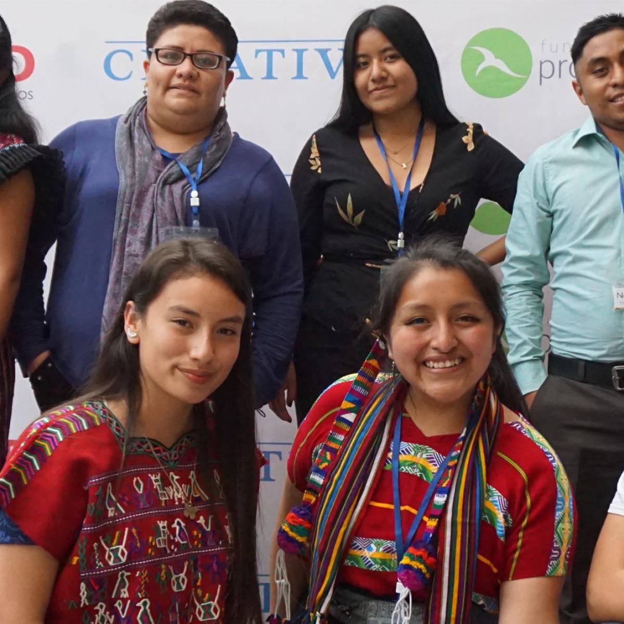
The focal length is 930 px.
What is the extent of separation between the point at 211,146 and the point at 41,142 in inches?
22.6

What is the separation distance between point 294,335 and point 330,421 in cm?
46

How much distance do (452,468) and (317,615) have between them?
378 millimetres

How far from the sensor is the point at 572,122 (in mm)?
3000

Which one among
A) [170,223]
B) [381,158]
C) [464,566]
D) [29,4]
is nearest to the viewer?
[464,566]

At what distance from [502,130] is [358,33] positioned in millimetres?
693

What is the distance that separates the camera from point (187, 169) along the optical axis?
2.25 metres

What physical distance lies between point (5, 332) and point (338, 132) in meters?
1.08

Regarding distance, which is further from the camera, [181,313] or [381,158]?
[381,158]

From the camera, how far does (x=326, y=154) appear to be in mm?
2637

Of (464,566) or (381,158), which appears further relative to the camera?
(381,158)

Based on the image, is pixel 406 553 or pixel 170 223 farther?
pixel 170 223

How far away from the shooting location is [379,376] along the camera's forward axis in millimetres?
1995

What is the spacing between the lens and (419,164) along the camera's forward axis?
258 cm

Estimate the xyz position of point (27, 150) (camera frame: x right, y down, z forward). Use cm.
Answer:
(-66, -38, 216)

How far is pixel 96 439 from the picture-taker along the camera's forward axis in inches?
64.7

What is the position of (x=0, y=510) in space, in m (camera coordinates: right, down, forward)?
(-0.52, 0.33, 1.55)

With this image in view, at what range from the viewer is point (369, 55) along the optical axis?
8.45 feet

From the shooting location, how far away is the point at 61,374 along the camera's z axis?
223 centimetres

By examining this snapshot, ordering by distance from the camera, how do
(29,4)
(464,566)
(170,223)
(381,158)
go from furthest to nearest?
(29,4), (381,158), (170,223), (464,566)

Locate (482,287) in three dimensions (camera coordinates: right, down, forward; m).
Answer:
(0.34, -0.05, 1.83)

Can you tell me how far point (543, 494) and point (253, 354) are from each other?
838 mm

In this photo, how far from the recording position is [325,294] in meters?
2.58
